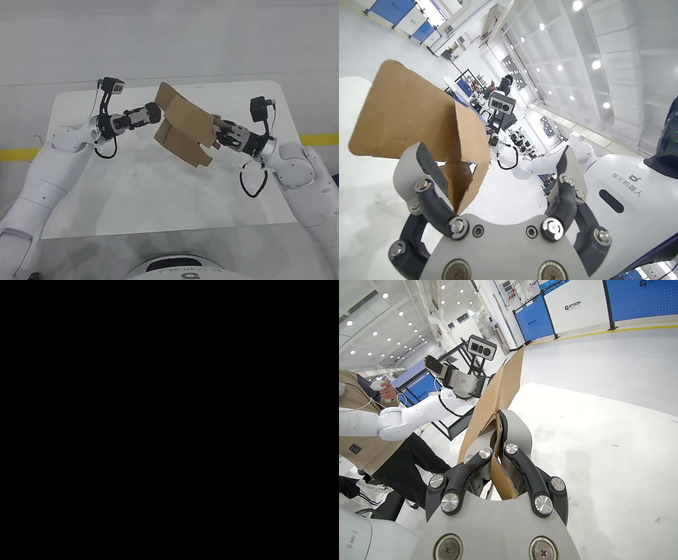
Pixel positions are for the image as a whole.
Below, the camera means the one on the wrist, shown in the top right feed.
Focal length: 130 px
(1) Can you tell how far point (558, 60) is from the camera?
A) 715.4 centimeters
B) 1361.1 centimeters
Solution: A) 715.4 centimeters
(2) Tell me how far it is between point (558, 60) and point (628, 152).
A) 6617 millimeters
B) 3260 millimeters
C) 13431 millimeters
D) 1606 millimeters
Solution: A) 6617 millimeters
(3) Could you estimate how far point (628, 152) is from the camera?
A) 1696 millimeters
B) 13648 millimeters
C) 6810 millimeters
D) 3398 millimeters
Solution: C) 6810 millimeters
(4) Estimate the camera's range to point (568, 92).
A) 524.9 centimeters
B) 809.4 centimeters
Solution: B) 809.4 centimeters
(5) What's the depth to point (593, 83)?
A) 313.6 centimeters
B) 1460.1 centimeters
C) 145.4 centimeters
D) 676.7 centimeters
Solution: D) 676.7 centimeters
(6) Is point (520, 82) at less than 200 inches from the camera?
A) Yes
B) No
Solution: B) No
